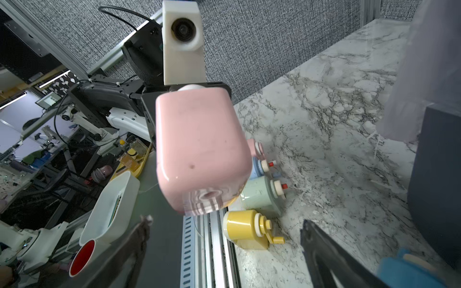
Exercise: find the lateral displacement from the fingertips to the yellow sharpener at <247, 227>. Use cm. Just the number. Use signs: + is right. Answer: +3.7
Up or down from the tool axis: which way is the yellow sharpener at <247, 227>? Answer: down
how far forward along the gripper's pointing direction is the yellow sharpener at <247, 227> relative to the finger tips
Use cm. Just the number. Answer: 12.3
